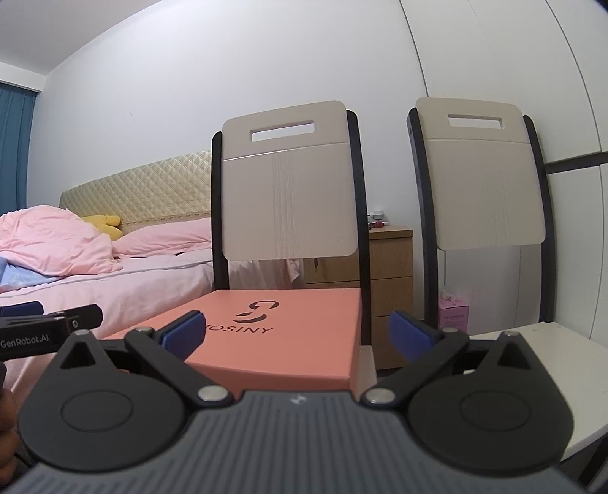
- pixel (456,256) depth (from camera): 4 feet
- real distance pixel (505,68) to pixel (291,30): 4 feet
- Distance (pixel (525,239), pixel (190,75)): 6 feet
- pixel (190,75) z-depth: 5 feet
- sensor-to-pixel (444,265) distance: 4 feet
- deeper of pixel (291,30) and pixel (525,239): pixel (291,30)
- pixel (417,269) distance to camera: 4 feet
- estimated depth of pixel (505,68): 4 feet
